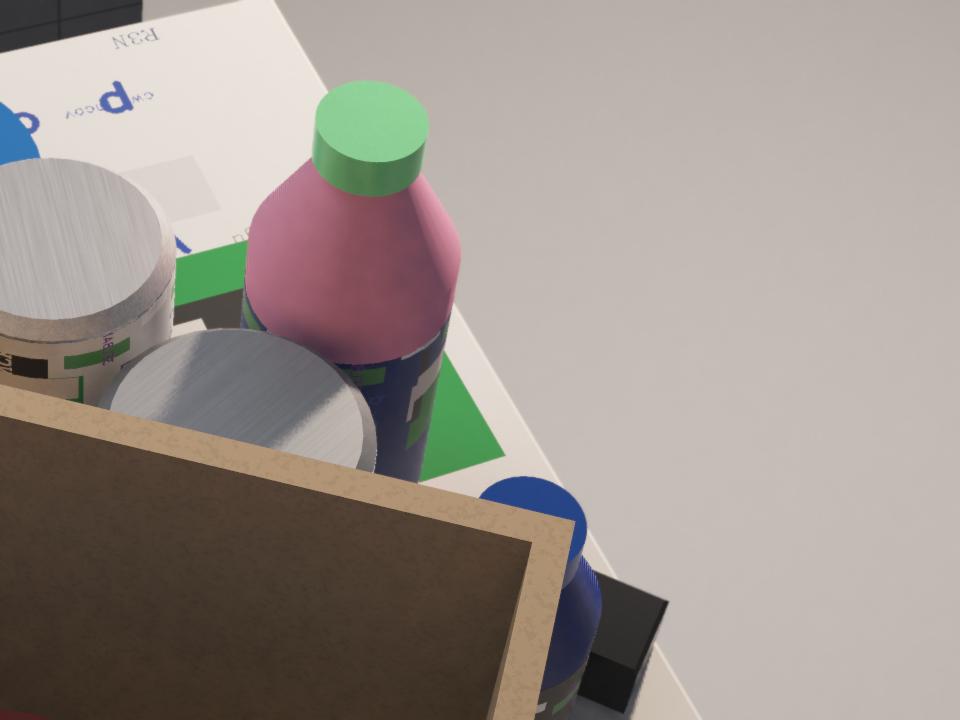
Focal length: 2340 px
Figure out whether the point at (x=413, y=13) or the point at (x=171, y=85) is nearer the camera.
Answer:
The point at (x=171, y=85) is closest.
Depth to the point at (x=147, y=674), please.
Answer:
Estimated at 0.595 m.
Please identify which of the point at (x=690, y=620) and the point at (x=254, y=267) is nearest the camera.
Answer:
That's the point at (x=254, y=267).
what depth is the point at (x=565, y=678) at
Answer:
Roughly 0.624 m from the viewpoint.
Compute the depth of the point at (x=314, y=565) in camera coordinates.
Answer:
The camera is 0.545 m from the point at (x=314, y=565).
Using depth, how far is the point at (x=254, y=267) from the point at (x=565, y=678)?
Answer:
0.140 m
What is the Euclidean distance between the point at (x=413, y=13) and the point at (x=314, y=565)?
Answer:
My estimate is 1.427 m.
